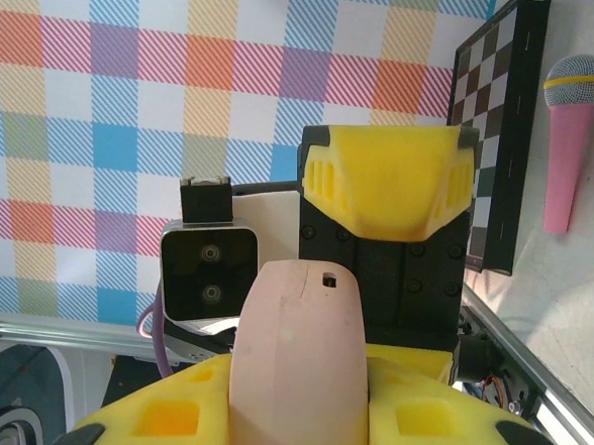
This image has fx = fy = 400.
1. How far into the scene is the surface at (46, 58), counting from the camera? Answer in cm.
The surface at (46, 58) sits about 73.0 cm away.
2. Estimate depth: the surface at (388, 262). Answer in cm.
It's 16.4 cm away.
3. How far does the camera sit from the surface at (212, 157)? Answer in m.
About 0.773 m.
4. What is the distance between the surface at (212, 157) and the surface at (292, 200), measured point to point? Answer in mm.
I get 622 mm.
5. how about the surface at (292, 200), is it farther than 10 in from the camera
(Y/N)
N
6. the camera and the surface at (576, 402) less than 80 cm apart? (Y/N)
Y
